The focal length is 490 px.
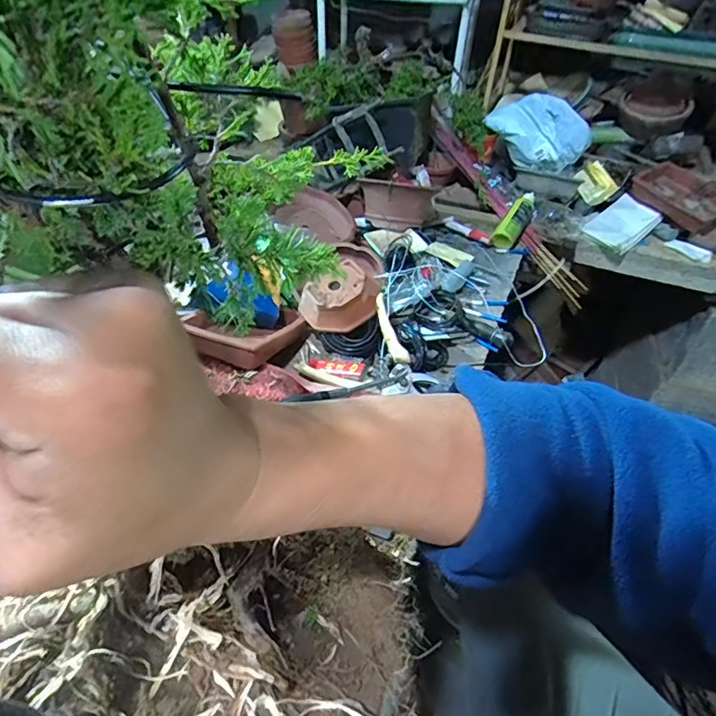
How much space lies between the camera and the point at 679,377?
3.224ft

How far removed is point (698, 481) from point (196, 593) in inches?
9.52

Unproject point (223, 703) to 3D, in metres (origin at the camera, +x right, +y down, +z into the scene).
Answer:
(-0.061, 0.157, 0.224)

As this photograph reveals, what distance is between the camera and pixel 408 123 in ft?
2.692

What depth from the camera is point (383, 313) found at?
2.002 feet

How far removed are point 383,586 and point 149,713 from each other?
138 mm

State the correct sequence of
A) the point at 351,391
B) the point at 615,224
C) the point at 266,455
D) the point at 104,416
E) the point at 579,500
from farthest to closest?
the point at 615,224, the point at 351,391, the point at 579,500, the point at 266,455, the point at 104,416

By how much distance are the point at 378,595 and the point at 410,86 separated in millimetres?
861

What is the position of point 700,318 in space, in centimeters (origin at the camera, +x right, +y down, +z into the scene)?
(63.7, -7.3, 91.4)

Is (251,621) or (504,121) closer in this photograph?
(251,621)

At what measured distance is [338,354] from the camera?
625 mm

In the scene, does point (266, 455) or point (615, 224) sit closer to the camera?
point (266, 455)

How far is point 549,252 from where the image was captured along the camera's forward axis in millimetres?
842

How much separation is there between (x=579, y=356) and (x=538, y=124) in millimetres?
822

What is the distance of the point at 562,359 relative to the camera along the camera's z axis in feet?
5.124

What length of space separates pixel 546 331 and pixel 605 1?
2.773ft

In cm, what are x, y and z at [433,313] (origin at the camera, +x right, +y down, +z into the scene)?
(10.3, -6.0, 66.6)

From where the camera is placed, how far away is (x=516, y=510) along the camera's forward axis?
23.7cm

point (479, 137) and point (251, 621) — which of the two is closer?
point (251, 621)

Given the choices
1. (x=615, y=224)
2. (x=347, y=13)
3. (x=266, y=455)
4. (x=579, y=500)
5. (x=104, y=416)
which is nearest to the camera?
(x=104, y=416)

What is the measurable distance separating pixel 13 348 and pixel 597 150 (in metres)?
1.168

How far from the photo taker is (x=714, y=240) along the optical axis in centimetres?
83.5

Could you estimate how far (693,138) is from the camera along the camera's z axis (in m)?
0.934
